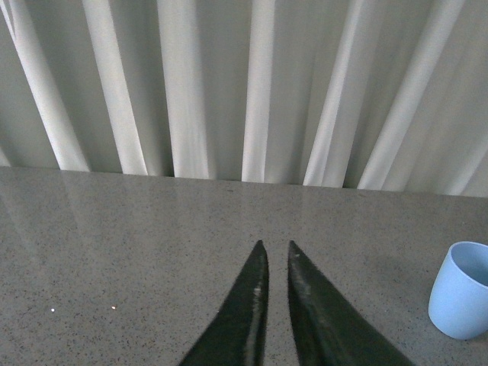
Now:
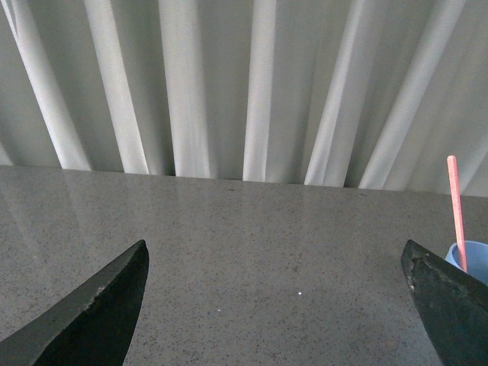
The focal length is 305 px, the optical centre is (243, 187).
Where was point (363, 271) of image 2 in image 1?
[362, 272]
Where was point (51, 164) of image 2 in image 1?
[49, 165]
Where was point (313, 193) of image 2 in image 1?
[311, 194]
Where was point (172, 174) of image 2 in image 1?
[171, 175]
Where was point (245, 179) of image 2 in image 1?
[244, 180]
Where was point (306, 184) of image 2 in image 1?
[305, 184]
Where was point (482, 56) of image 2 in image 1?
[480, 57]
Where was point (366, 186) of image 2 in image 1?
[365, 186]
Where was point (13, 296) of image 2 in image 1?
[11, 298]
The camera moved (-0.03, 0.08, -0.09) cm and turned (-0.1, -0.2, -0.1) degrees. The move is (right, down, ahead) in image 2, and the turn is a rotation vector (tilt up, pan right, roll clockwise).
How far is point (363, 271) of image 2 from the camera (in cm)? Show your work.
Same point in image 1: (362, 272)
Lens distortion: small
Corrected for the turn = (362, 272) rotated by (0.1, 0.2, 0.1) degrees = (363, 272)
Shift in y = 272 - 271 = 1 px, too small to triangulate
Estimated depth ≈ 45.6 cm
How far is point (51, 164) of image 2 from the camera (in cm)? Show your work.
Same point in image 1: (49, 165)
Lens distortion: small
Corrected for the turn = (49, 165) rotated by (0.1, 0.2, 0.1) degrees = (51, 164)
Shift in x = 51 - 51 = 0 px, too small to triangulate
Estimated depth ≈ 73.4 cm
